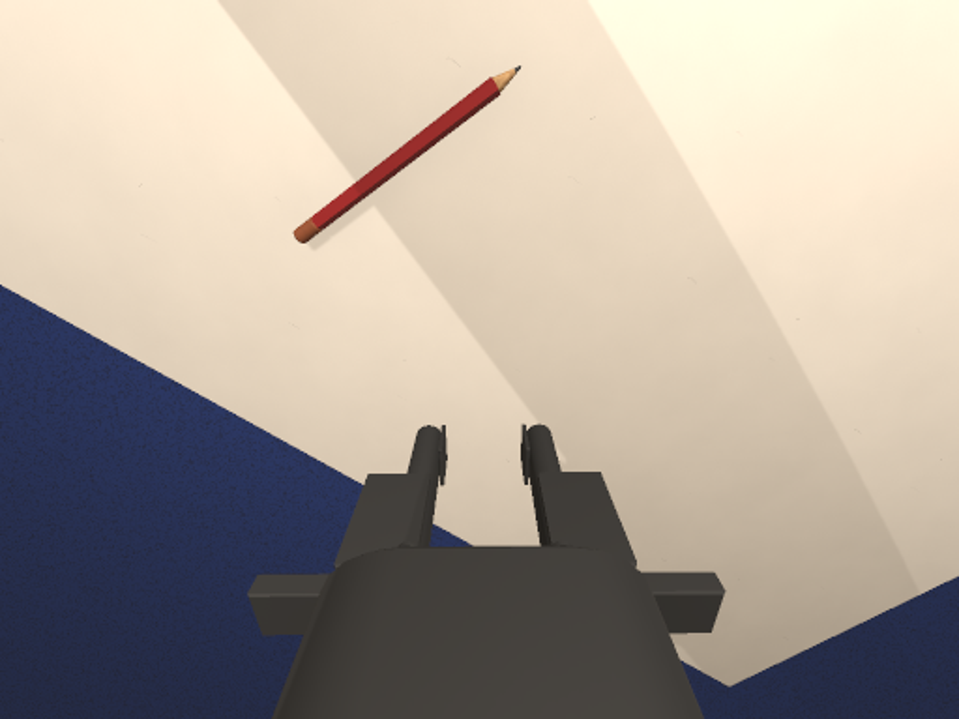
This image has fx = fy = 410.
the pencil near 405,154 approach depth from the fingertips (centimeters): 9
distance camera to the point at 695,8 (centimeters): 18
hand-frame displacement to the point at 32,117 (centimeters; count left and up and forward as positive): [23, 12, 10]
